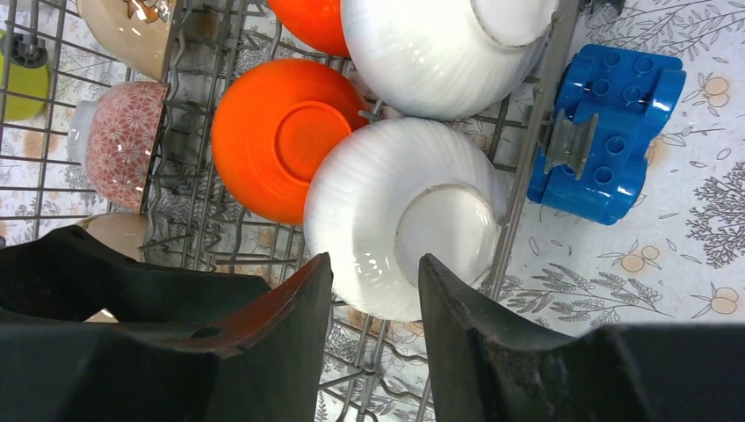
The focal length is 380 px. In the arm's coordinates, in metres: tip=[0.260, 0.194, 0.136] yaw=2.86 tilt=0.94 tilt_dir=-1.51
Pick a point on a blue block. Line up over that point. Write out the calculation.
Blue block: pixel (622, 83)
Where the gripper would land: (397, 255)
Offset right in the picture ≈ 0.100 m
Offset up in the picture ≈ 0.089 m
Picture right, in the arm's axes = (cos(yaw), sin(yaw)) = (cos(2.86), sin(2.86)) = (-0.961, 0.278)
Picture up, in the arm's axes = (-sin(yaw), cos(yaw)) = (-0.278, -0.961)
Move = offset right * picture right + offset up * picture up = 0.100 * (-0.961, 0.278) + 0.089 * (-0.278, -0.961) = (-0.121, -0.058) m
New position = tip + move = (0.260, 0.194) + (-0.121, -0.058) = (0.139, 0.136) m
Length of the move = sqrt((-0.121)^2 + (-0.058)^2) = 0.134 m
Lined up before moving (within 0.02 m)? 0.134 >= 0.02, so no
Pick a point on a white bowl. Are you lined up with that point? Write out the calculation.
White bowl: pixel (407, 200)
Where the gripper would land: (397, 255)
Offset right in the picture ≈ 0.004 m
Offset up in the picture ≈ 0.024 m
Picture right, in the arm's axes = (cos(yaw), sin(yaw)) = (cos(2.86), sin(2.86)) = (-0.961, 0.278)
Picture up, in the arm's axes = (-sin(yaw), cos(yaw)) = (-0.278, -0.961)
Move = offset right * picture right + offset up * picture up = 0.004 * (-0.961, 0.278) + 0.024 * (-0.278, -0.961) = (-0.011, -0.022) m
New position = tip + move = (0.260, 0.194) + (-0.011, -0.022) = (0.249, 0.172) m
Length of the move = sqrt((-0.011)^2 + (-0.022)^2) = 0.025 m
Lined up (within 0.02 m)? 0.025 >= 0.02, so no
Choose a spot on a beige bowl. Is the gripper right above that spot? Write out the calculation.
Beige bowl: pixel (127, 24)
Where the gripper would land: (397, 255)
Offset right in the picture ≈ -0.211 m
Offset up in the picture ≈ 0.156 m
Picture right, in the arm's axes = (cos(yaw), sin(yaw)) = (cos(2.86), sin(2.86)) = (-0.961, 0.278)
Picture up, in the arm's axes = (-sin(yaw), cos(yaw)) = (-0.278, -0.961)
Move = offset right * picture right + offset up * picture up = -0.211 * (-0.961, 0.278) + 0.156 * (-0.278, -0.961) = (0.159, -0.209) m
New position = tip + move = (0.260, 0.194) + (0.159, -0.209) = (0.419, -0.015) m
Length of the move = sqrt(0.159^2 + (-0.209)^2) = 0.263 m
Lined up (within 0.02 m)? 0.263 >= 0.02, so no
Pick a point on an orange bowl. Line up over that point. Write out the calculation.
Orange bowl: pixel (291, 105)
Where the gripper would land: (397, 255)
Offset right in the picture ≈ -0.066 m
Offset up in the picture ≈ 0.078 m
Picture right, in the arm's axes = (cos(yaw), sin(yaw)) = (cos(2.86), sin(2.86)) = (-0.961, 0.278)
Picture up, in the arm's axes = (-sin(yaw), cos(yaw)) = (-0.278, -0.961)
Move = offset right * picture right + offset up * picture up = -0.066 * (-0.961, 0.278) + 0.078 * (-0.278, -0.961) = (0.042, -0.093) m
New position = tip + move = (0.260, 0.194) + (0.042, -0.093) = (0.302, 0.101) m
Length of the move = sqrt(0.042^2 + (-0.093)^2) = 0.102 m
Lined up before moving (within 0.02 m)? 0.102 >= 0.02, so no
